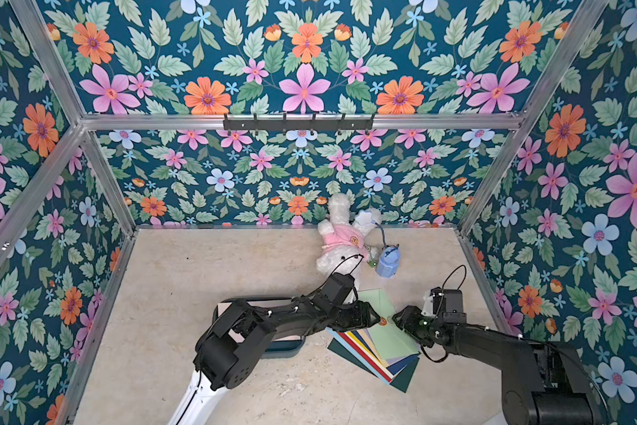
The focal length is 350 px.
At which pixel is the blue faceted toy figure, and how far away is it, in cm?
(390, 256), 103.2 cm
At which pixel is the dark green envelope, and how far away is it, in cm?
(402, 383), 88.7 cm
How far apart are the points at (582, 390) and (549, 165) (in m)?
0.654
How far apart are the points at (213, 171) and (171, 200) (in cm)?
18.8
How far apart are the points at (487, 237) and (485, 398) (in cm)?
53.0
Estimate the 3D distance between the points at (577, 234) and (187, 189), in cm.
105.2
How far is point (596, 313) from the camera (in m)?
0.766
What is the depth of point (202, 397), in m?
0.598
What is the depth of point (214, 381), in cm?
57.9
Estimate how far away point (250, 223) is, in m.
1.247
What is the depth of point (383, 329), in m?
0.965
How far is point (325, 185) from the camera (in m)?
1.136
